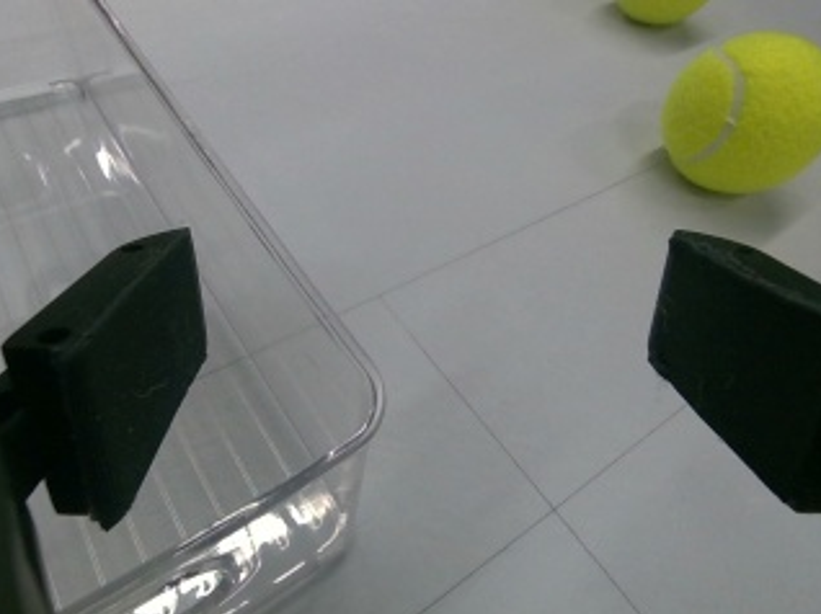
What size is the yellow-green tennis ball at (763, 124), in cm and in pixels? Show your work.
Physical size ≈ 6.2 cm
Edges: (697, 58), (805, 166)
Apparent size = sqrt((805 - 697)^2 + (166 - 58)^2) = 153 px
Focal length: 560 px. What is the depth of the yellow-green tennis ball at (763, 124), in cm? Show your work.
Depth = focal length * physical size / apparent size = 560 * 6.2 / 153 = 22.7 cm
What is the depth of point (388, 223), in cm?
22.8
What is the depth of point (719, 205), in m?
0.258
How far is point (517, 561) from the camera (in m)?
0.152
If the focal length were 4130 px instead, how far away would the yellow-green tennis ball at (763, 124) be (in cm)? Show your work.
Depth = focal length * physical size / apparent size = 4130 * 6.2 / 153 = 167.4 cm
